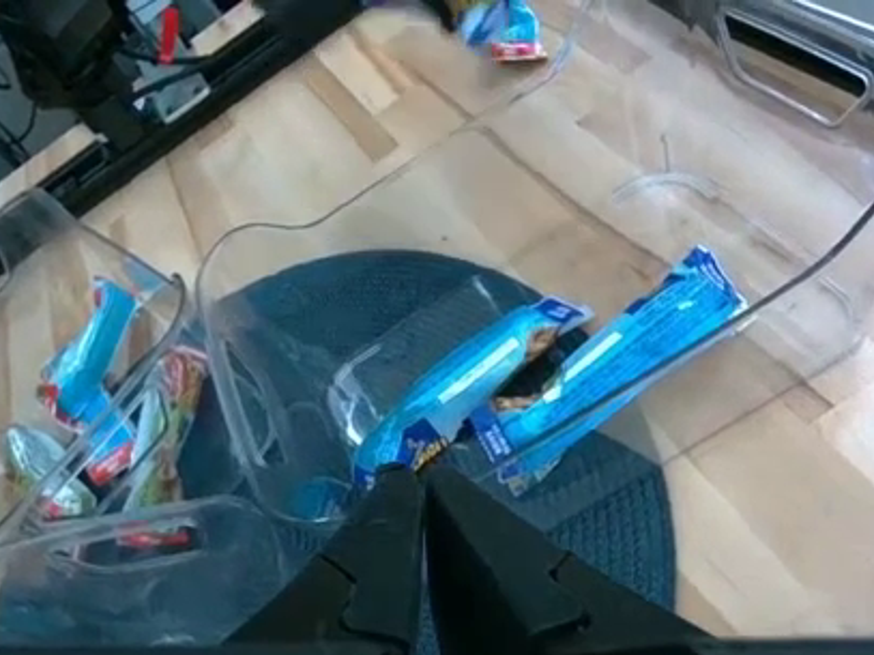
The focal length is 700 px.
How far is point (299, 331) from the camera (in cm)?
42.9
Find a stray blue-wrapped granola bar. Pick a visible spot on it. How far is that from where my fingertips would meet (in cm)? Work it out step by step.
Where the fingertips would meet: pixel (434, 502), depth ≈ 10.9 cm
Stray blue-wrapped granola bar: pixel (651, 336), depth ≈ 29.6 cm
Forward = object depth - fingertip depth = 29.6 - 10.9 = 18.7 cm
Right of the fingertips ≈ 11.0 cm
Down from the fingertips ≈ -3.9 cm
Straight-line distance = sqrt(forward^2 + right^2 + down^2) = sqrt(18.7^2 + 11.0^2 + (-3.9)^2) = 22.0 cm
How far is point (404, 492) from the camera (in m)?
0.094
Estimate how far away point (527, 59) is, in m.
0.478
